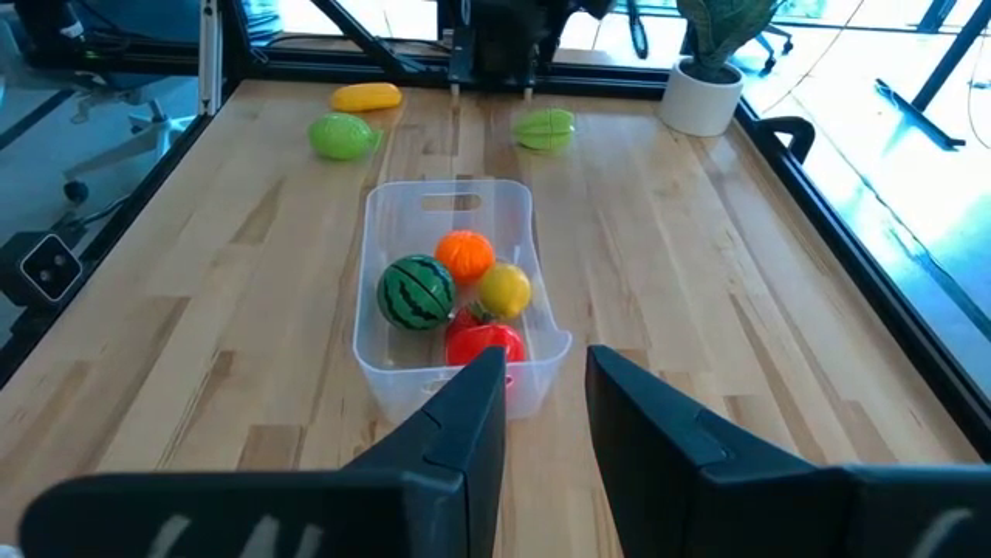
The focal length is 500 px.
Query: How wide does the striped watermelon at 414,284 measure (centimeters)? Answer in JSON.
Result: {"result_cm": 5.9}
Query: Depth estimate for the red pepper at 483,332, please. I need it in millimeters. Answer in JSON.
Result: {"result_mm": 374}
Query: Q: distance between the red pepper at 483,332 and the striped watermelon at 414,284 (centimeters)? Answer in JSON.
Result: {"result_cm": 6.6}
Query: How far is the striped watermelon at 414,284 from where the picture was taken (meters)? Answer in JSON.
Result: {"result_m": 0.388}
